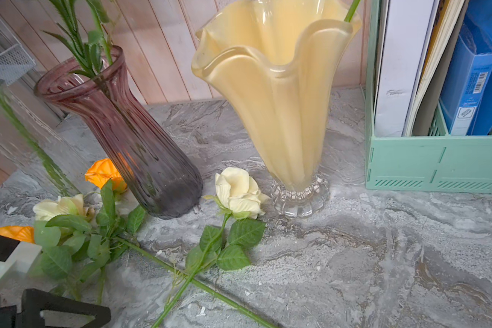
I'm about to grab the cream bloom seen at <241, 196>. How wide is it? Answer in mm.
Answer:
55 millimeters
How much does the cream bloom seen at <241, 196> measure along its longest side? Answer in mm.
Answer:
78 millimeters
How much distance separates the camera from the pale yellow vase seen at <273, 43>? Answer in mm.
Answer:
272 millimeters
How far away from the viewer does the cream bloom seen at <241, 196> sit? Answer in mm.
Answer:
351 millimeters
